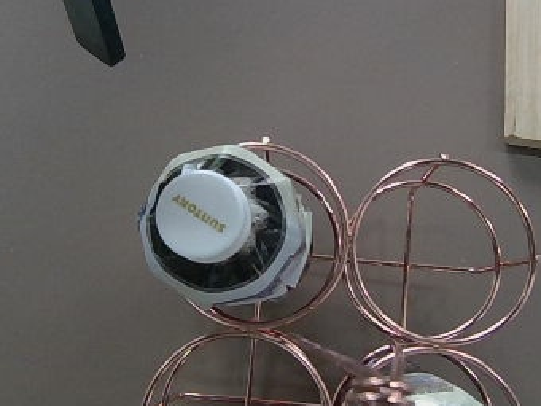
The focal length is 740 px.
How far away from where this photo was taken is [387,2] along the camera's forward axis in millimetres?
521

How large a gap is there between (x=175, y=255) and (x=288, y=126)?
20.4 centimetres

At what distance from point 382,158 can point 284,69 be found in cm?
9.1

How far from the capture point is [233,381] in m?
0.454

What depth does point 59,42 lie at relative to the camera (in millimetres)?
501

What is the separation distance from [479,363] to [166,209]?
0.829 feet

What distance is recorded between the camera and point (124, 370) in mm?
452

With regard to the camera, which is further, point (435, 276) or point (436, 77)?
point (436, 77)

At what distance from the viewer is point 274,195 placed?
311mm

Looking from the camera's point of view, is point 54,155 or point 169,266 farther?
point 54,155

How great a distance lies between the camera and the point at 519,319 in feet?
1.549

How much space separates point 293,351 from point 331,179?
0.383 feet

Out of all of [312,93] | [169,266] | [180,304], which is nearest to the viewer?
[169,266]

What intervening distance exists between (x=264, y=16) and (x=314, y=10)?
3.5 cm

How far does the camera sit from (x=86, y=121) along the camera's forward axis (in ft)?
1.603

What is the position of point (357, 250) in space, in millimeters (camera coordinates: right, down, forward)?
(56, 31, 475)

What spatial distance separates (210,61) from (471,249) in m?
0.215

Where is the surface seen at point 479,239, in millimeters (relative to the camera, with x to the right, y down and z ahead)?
(137, 24, 483)

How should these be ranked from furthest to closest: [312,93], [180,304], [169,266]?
[312,93] > [180,304] > [169,266]

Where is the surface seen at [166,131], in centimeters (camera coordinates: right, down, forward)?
(-6.9, -4.7, 49.0)

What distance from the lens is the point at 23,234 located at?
46.9cm

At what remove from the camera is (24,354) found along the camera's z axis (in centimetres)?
45.2

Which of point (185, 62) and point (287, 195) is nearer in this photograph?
point (287, 195)
